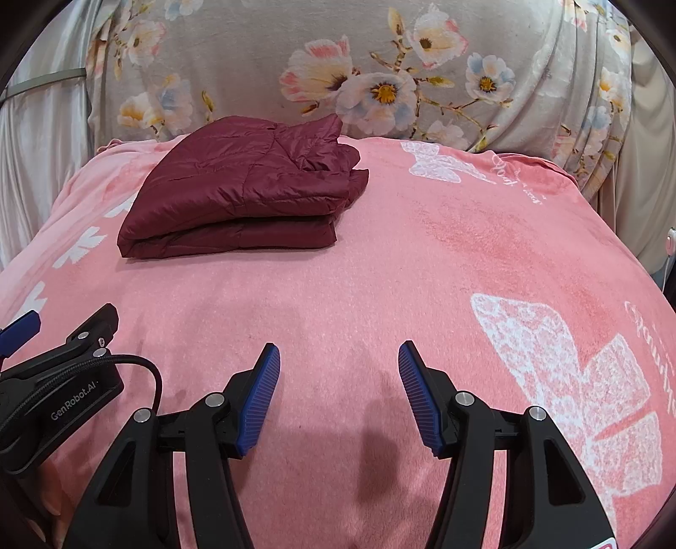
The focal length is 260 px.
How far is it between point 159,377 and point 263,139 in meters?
0.317

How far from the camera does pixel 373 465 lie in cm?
10.8

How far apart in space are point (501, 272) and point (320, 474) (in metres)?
0.233

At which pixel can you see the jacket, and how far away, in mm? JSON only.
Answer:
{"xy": [249, 190], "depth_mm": 192}

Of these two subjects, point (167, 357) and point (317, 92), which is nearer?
point (167, 357)

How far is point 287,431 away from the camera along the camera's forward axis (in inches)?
4.72

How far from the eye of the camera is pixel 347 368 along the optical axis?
0.496ft

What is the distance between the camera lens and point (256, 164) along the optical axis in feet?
0.774

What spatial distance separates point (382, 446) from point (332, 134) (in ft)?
1.223

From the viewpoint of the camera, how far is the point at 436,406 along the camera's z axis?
7.4 cm

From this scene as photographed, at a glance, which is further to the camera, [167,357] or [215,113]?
[215,113]

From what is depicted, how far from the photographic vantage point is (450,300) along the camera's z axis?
195 mm

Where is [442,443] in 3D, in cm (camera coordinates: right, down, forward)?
(2.9, 4.6, 6.2)

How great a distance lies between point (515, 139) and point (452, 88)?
0.232 meters

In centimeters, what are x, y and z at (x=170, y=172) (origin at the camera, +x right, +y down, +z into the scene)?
(-19.3, -12.7, 23.0)

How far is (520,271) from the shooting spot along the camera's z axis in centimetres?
22.8

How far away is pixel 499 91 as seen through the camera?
45.6 cm

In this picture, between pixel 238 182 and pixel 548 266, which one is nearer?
pixel 238 182
